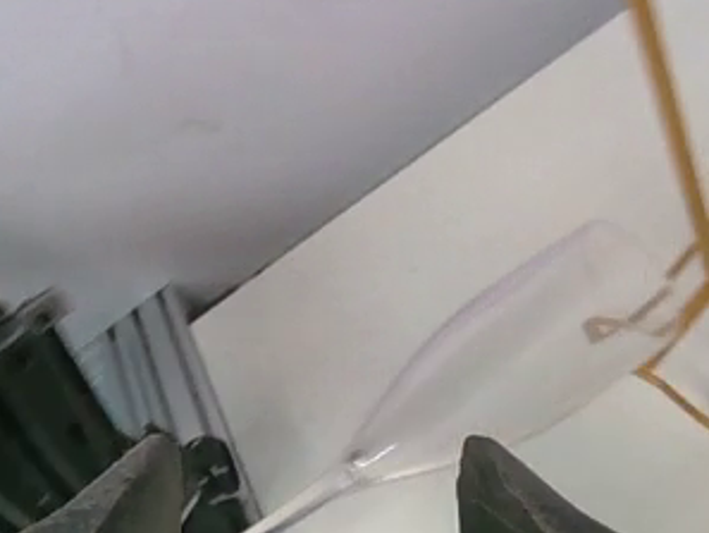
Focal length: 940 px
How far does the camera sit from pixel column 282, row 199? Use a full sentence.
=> Looking through the camera, pixel column 282, row 199 is about 89.4 centimetres away.
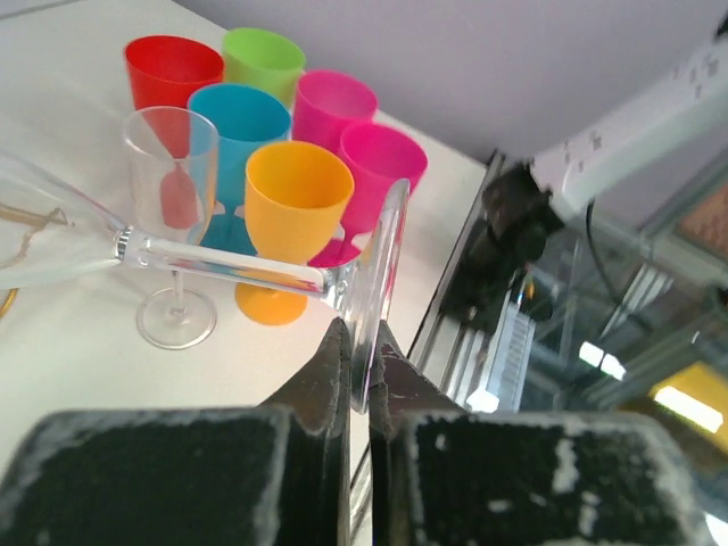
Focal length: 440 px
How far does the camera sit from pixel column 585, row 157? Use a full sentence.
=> Looking through the camera, pixel column 585, row 157 is about 43.0 centimetres away.
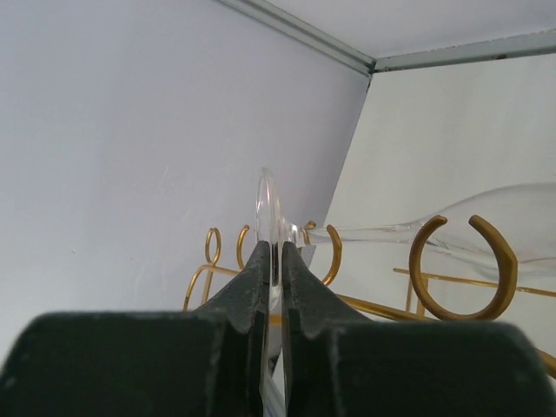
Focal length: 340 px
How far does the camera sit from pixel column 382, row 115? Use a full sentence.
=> Looking through the camera, pixel column 382, row 115 is about 63.2 centimetres away.
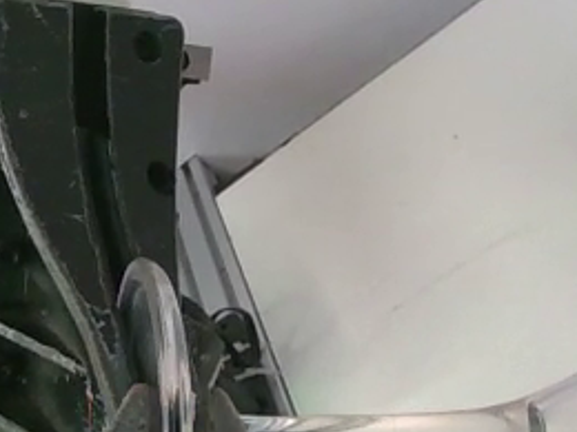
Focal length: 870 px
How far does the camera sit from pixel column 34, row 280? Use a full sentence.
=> Looking through the camera, pixel column 34, row 280 is about 20.1 centimetres away.
